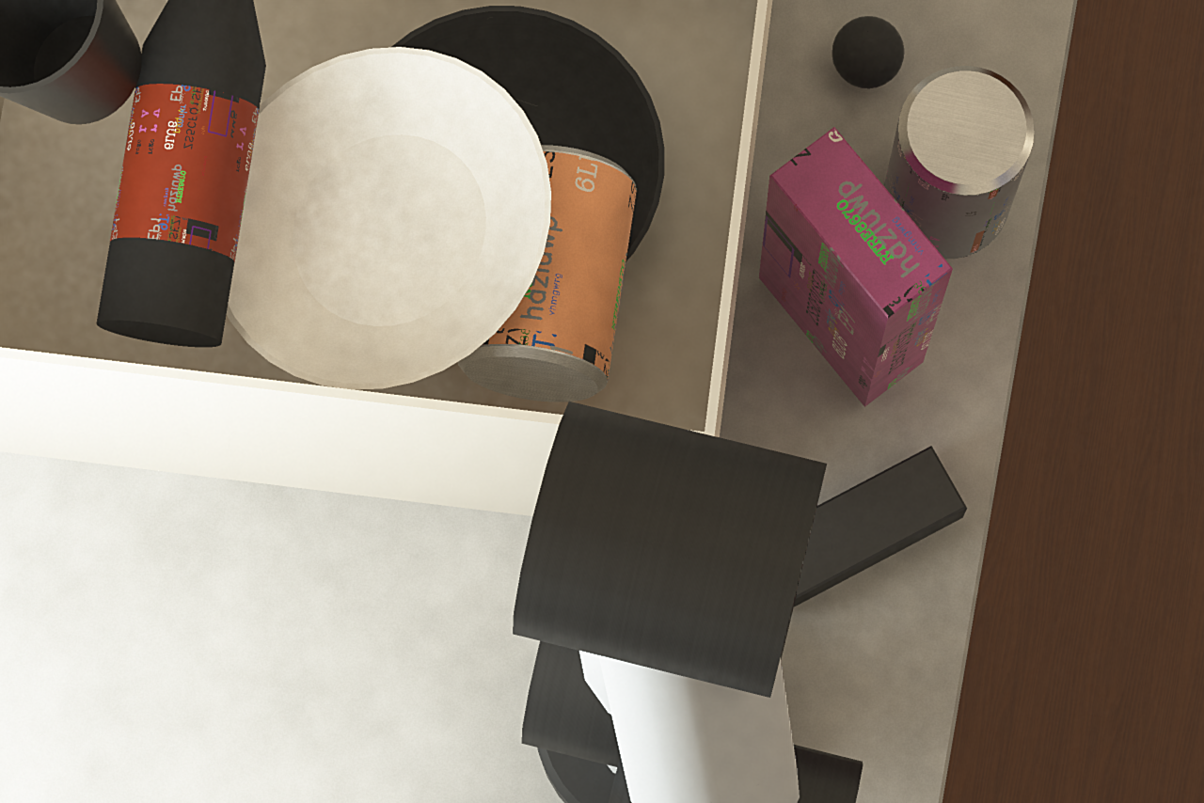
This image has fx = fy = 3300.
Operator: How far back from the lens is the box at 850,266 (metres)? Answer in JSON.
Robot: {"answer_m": 1.52}
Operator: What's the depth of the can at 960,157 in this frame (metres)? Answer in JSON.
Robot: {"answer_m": 1.60}
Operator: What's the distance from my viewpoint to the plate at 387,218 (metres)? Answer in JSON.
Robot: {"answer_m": 1.61}
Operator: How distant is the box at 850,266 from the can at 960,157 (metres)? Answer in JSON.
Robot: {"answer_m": 0.11}
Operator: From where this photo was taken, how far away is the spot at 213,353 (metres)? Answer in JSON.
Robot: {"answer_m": 1.70}
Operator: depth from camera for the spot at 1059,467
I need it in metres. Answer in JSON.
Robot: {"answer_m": 2.52}
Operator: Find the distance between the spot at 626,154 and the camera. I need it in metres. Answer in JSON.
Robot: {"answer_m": 1.70}
